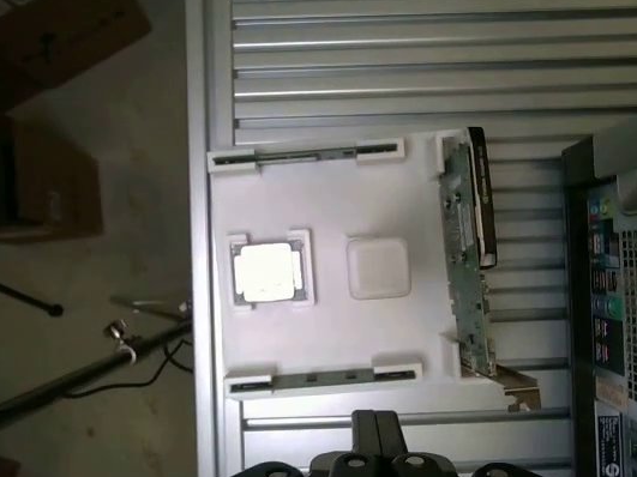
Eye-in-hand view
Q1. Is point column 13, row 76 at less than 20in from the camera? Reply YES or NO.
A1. NO

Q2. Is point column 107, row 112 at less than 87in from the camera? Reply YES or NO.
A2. YES

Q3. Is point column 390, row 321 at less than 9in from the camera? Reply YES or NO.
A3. NO

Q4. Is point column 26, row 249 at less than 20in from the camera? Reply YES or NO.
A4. NO

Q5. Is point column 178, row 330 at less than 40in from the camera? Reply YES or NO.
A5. YES

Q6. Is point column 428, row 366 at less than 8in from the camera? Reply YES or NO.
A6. NO

